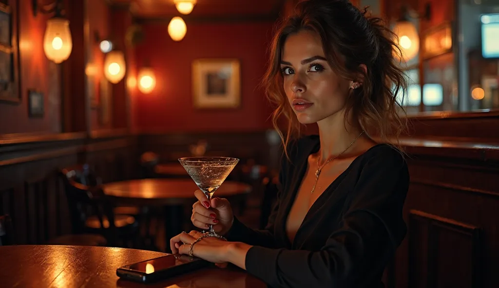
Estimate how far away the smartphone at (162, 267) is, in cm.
123.5
